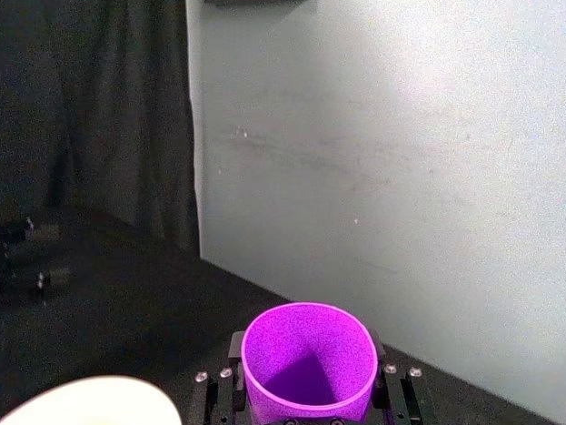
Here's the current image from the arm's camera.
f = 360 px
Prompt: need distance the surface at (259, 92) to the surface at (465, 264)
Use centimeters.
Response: Approximately 57.2 cm

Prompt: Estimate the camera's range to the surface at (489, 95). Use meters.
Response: Approximately 0.581 m

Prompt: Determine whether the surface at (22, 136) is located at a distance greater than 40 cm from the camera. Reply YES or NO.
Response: YES

